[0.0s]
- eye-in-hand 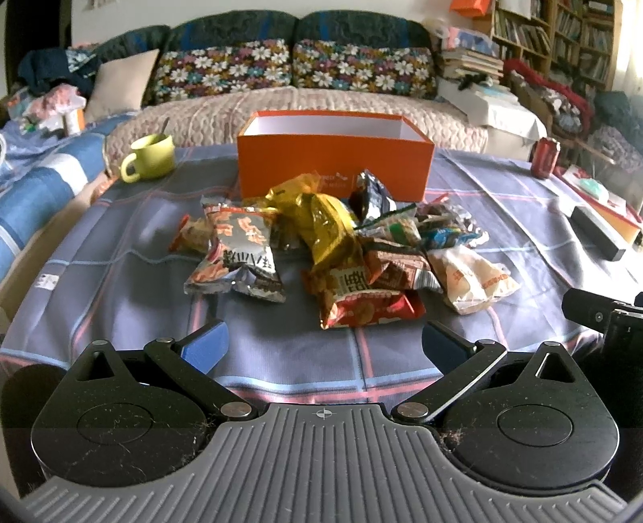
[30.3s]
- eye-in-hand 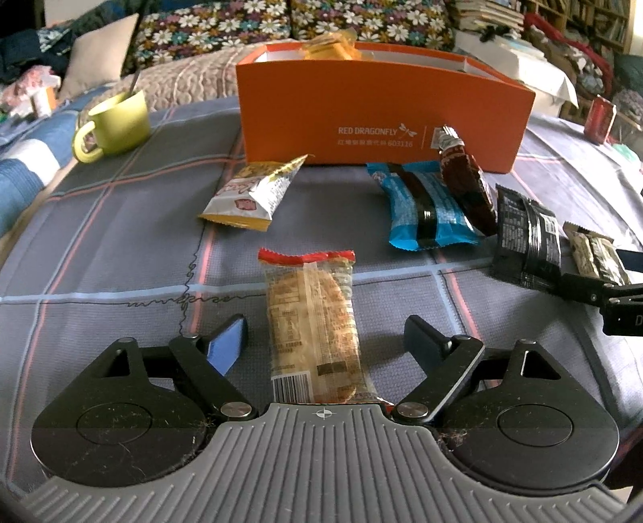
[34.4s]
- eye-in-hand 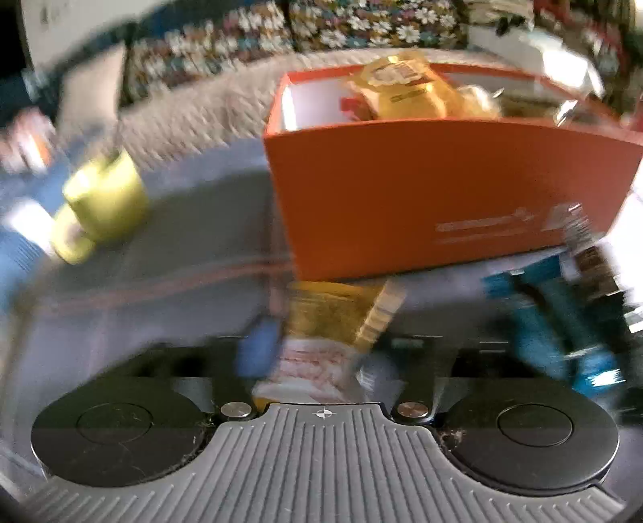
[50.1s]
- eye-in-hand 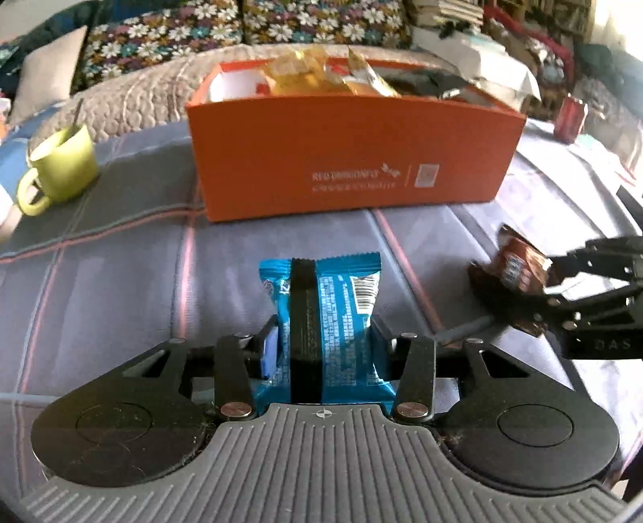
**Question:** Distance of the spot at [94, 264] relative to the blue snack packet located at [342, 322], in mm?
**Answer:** Around 217 mm.

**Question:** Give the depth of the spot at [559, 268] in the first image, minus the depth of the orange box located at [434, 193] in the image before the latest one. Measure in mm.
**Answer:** 207 mm.

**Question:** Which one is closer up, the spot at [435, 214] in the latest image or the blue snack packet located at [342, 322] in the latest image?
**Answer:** The blue snack packet located at [342, 322] in the latest image.

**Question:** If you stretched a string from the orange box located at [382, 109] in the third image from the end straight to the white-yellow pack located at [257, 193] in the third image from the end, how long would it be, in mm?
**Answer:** Around 130 mm.

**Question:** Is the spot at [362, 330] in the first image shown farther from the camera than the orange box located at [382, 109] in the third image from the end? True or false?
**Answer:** True.

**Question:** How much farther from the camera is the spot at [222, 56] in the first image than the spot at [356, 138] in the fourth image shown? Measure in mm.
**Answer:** 1010 mm.

